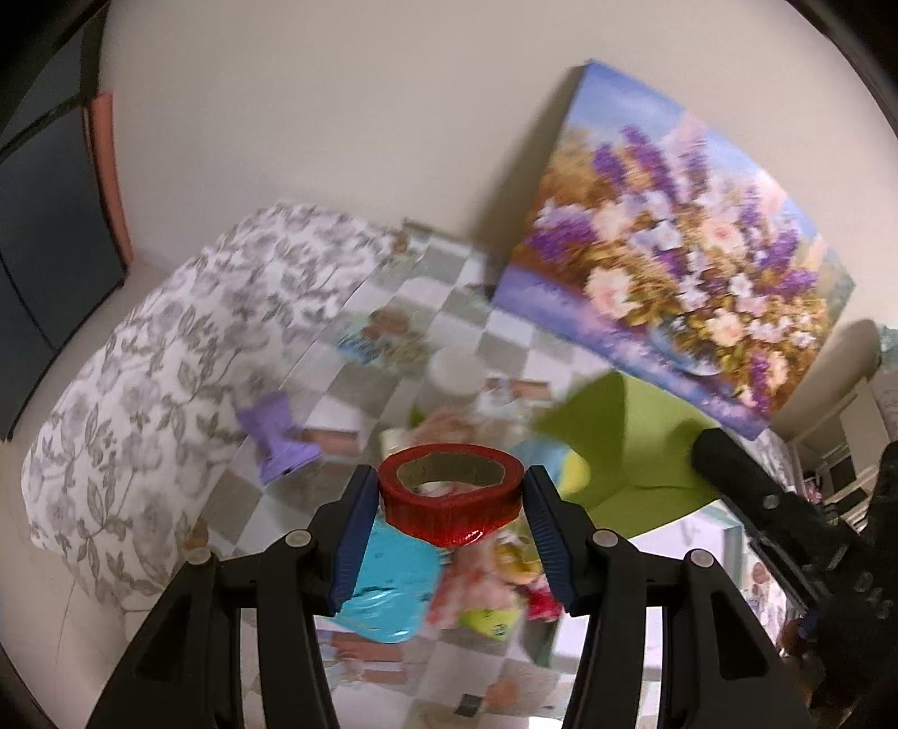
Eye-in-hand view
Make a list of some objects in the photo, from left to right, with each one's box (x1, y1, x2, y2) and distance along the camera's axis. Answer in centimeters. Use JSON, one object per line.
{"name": "purple plastic object", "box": [236, 391, 322, 485], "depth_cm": 27.9}
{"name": "blue plastic package", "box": [331, 514, 442, 643], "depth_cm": 19.7}
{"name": "white cup", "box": [415, 347, 487, 416], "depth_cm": 27.8}
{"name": "pink cloth", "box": [427, 536, 516, 629], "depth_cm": 23.8}

